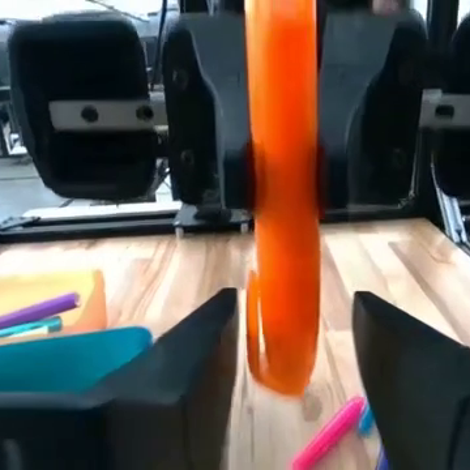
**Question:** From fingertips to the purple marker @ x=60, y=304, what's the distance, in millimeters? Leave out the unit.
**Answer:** 411

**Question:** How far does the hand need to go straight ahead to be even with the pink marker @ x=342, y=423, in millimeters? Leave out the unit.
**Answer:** 154

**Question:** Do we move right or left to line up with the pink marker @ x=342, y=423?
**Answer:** right

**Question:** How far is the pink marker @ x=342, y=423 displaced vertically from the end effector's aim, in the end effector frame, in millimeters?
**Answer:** 184 down

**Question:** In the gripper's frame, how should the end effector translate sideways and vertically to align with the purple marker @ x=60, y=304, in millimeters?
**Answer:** 229 left, 164 down

